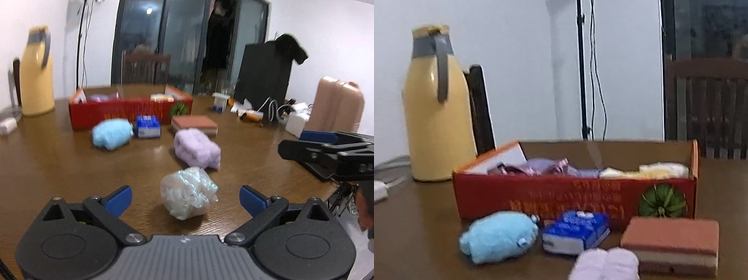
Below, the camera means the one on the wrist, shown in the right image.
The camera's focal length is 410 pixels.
Input: Can you estimate how far the pale blue plush at (500, 238) is from the blue packet at (575, 233)?
Output: 8.2 cm
Input: As seen in the photo, which lies farther from the camera: the pale blue plush at (500, 238) or the red box at (576, 197)?
Output: The red box
Input: What's the distance between the layered brown sponge at (671, 246) and the red box at (576, 197)?
Output: 15.5 cm
Input: What distance separates the blue packet at (575, 233) from the camera?
Output: 44.3 cm
